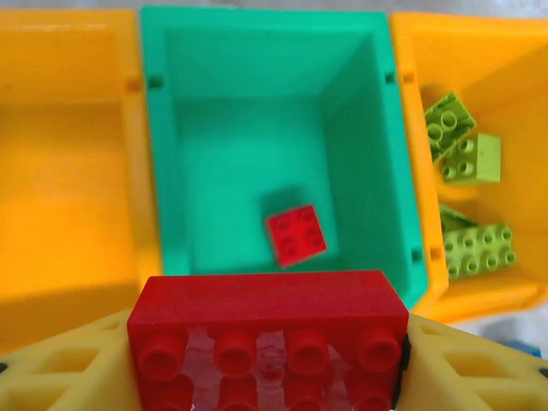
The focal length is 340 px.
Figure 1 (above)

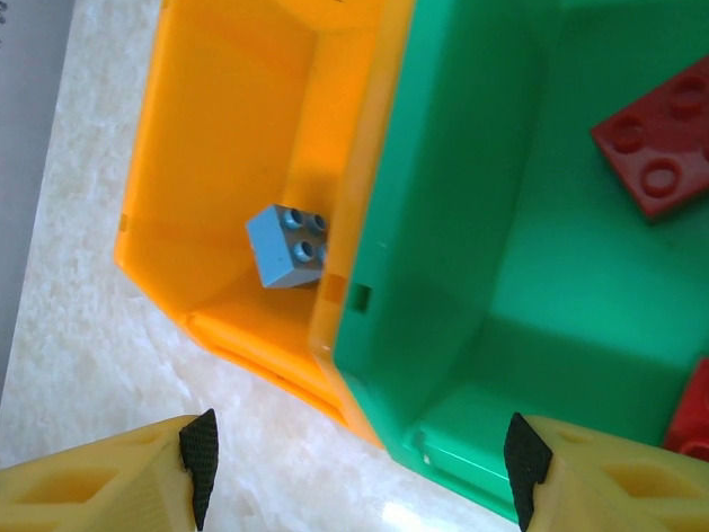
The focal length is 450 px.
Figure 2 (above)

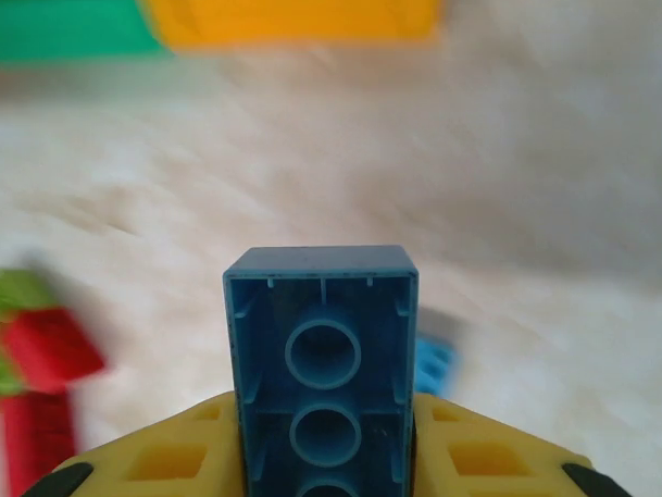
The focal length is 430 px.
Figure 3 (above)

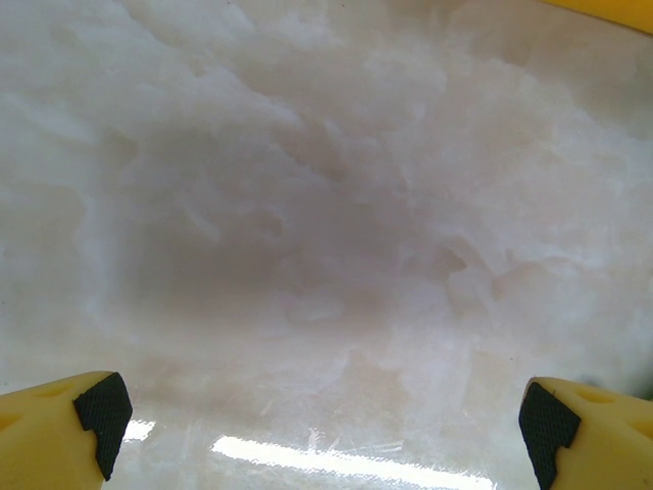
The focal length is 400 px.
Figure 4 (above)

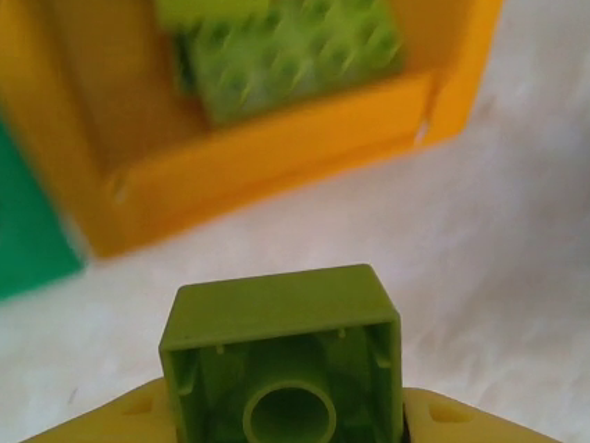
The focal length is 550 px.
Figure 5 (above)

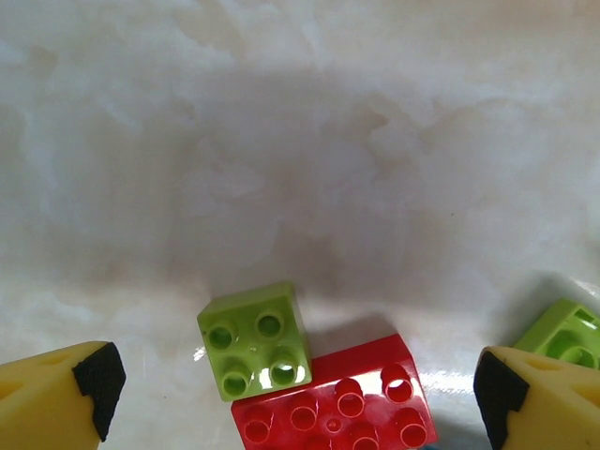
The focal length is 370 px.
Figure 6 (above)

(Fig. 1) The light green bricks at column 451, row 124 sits 23.7 centimetres from the camera.
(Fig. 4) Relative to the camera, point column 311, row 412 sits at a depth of 14.3 centimetres.
